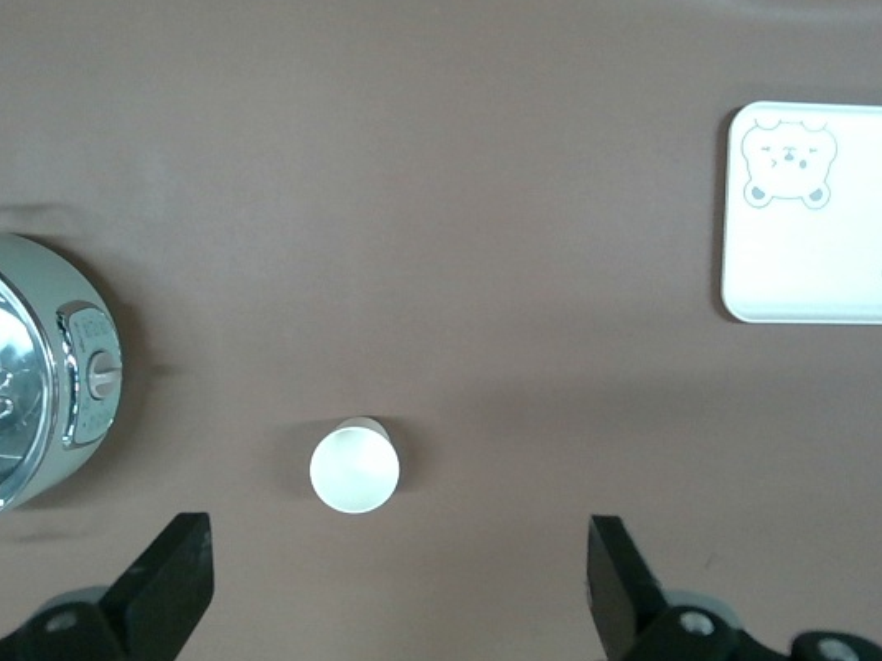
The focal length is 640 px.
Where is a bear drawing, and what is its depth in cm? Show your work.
Pixel: (788, 157)
Edges: (746, 163), (829, 165)
Span in the image = √((829 − 746)² + (165 − 163)²) = 83 px
Actual span ≈ 8.9 cm
Distance = focal length × actual span ÷ span in the image = 640 × 8.9 ÷ 83 = 68.6 cm
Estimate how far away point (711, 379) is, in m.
0.659
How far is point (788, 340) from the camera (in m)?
0.662
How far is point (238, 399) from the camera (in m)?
0.628
